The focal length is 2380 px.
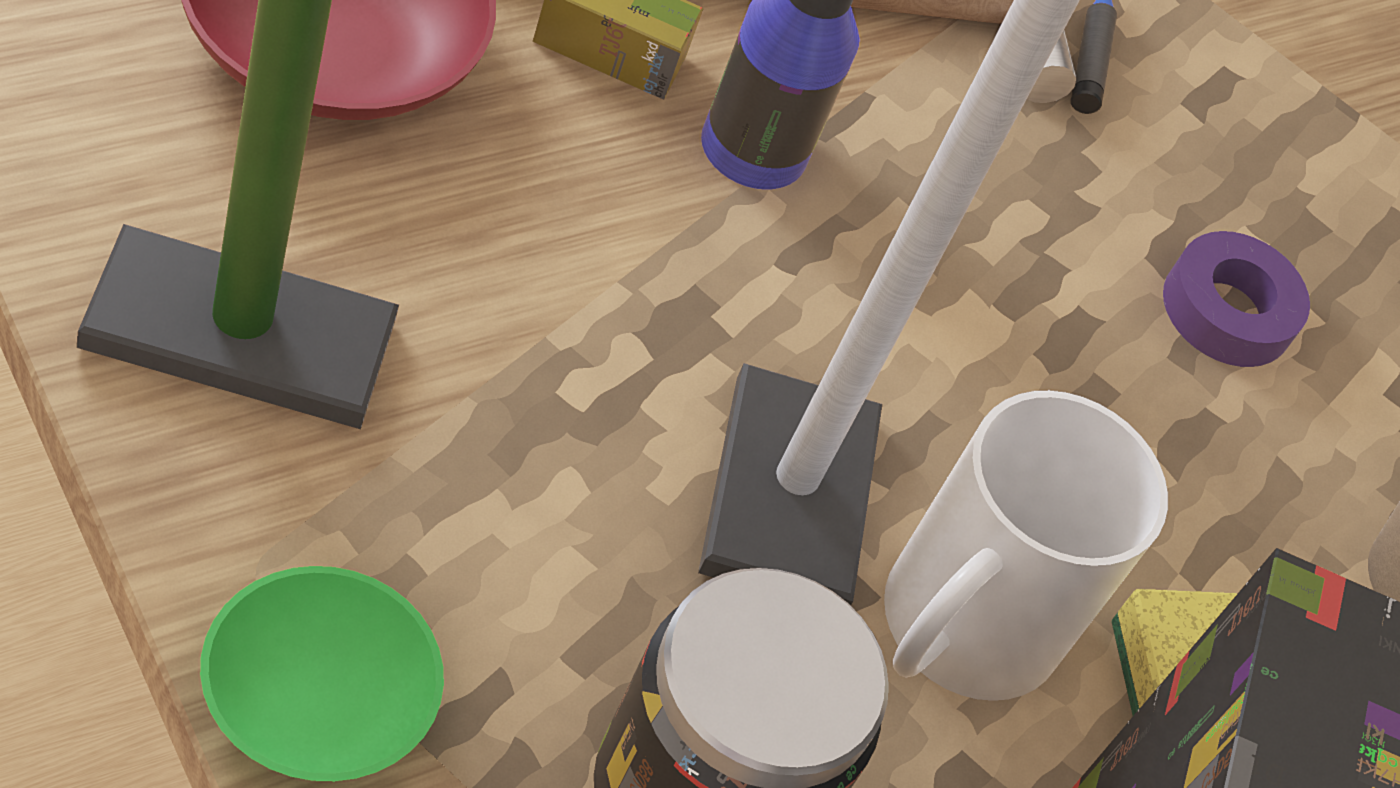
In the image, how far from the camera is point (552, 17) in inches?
42.54

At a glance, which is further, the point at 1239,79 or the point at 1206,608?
the point at 1239,79

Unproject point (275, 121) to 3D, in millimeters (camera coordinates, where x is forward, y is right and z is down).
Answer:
(840, -150, -96)

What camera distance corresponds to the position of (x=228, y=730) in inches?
33.14

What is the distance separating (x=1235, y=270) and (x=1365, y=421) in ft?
0.300

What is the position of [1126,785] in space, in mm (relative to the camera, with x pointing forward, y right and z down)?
(850, 152, 140)

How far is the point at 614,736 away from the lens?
0.854 m

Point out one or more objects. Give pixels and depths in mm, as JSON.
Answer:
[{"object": "bowl", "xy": [322, 673], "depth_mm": 880}]

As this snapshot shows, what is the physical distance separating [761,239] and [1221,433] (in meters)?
0.223

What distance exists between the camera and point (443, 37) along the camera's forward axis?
1.070 meters

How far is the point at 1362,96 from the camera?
1.223m

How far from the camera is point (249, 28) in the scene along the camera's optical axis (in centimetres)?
105.3

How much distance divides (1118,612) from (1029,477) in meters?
0.075

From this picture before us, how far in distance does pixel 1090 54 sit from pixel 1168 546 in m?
0.274

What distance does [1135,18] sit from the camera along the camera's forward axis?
1213mm

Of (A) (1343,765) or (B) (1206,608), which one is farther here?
(B) (1206,608)

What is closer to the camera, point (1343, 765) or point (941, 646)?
point (1343, 765)

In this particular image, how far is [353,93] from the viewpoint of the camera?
3.433 ft
